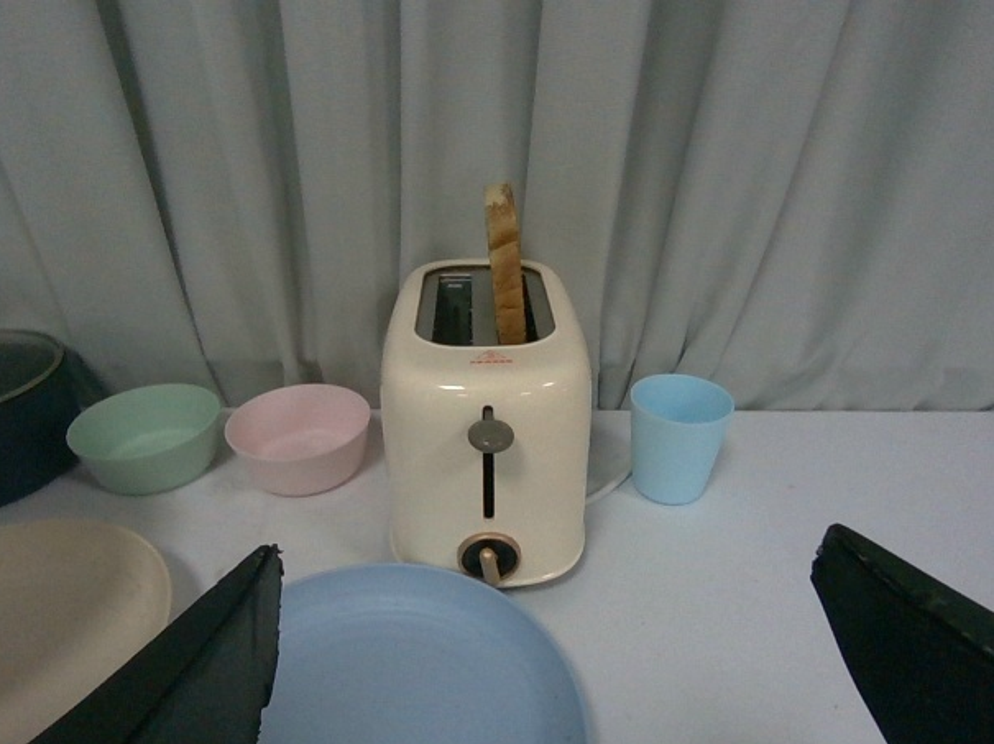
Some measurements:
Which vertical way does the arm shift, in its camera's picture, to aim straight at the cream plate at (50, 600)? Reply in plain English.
Move the hand down.
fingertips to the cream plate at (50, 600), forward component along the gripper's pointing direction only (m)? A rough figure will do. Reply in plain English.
Estimated 0.23 m.
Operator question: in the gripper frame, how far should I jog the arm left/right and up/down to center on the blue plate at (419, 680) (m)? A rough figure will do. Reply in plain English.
Go 0.04 m left and 0.25 m down.
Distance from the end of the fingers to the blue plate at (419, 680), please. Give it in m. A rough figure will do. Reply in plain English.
Roughly 0.30 m.
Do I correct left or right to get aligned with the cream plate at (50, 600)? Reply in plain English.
left
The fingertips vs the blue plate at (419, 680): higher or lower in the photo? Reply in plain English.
In the photo, the fingertips appear higher than the blue plate at (419, 680).
